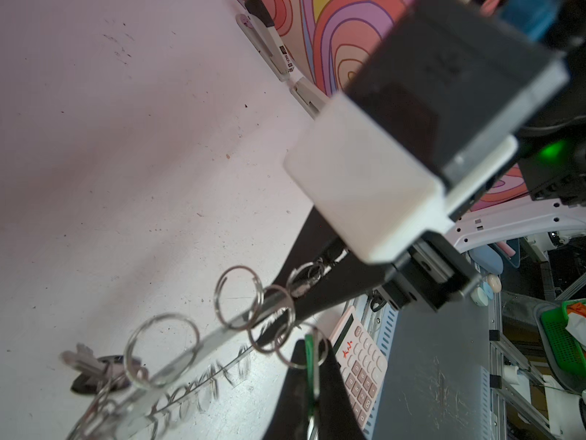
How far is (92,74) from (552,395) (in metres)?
1.284

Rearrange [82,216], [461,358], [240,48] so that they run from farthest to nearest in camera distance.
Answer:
[461,358], [240,48], [82,216]

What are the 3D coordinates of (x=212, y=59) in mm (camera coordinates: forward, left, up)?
(468, 149, 281)

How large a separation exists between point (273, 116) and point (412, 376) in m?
0.568

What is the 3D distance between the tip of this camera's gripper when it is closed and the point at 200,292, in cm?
28.4

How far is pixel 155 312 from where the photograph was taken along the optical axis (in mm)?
314

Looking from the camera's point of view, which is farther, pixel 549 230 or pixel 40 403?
pixel 549 230

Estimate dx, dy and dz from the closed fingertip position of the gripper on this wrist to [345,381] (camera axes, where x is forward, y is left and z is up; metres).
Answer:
(0.288, -0.077, -0.188)

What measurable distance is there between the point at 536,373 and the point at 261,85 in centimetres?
107.8

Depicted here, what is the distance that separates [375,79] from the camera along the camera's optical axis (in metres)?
0.053

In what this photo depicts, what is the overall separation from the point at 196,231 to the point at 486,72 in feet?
1.206

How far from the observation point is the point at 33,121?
12.28 inches

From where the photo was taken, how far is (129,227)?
0.326 meters

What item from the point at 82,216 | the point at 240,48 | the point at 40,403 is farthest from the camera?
the point at 240,48

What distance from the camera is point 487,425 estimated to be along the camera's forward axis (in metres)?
0.554

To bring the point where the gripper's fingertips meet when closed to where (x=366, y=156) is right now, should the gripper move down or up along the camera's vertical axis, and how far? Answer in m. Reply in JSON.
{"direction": "up", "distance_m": 0.062}

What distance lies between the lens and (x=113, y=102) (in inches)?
14.25

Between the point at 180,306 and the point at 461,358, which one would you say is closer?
the point at 180,306

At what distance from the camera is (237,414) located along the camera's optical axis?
323 millimetres

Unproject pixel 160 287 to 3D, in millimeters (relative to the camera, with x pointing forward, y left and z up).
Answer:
(324, 165, -79)

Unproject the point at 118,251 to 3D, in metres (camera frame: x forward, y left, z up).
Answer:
(0.314, 0.209, -0.036)

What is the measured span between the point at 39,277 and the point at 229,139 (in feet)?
0.950

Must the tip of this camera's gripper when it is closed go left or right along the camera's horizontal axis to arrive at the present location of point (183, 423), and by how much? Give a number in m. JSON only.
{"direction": "left", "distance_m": 0.132}

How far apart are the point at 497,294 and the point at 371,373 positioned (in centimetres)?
66.2

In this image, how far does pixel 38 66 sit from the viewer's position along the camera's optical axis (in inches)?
13.02

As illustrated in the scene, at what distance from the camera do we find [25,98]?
31.4 centimetres

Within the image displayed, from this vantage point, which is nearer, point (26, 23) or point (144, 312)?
point (144, 312)
